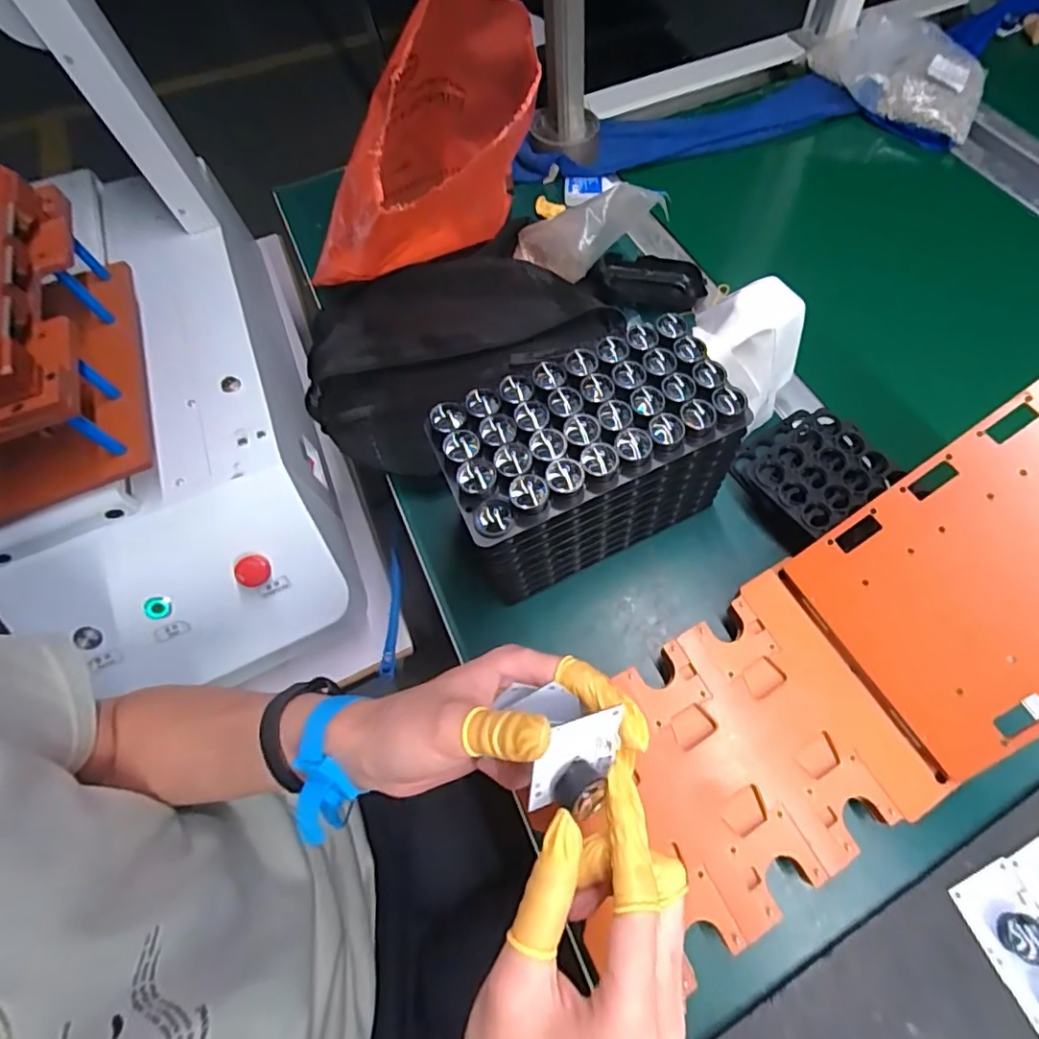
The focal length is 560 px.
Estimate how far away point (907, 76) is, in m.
0.77
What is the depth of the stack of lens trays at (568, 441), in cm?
41.9
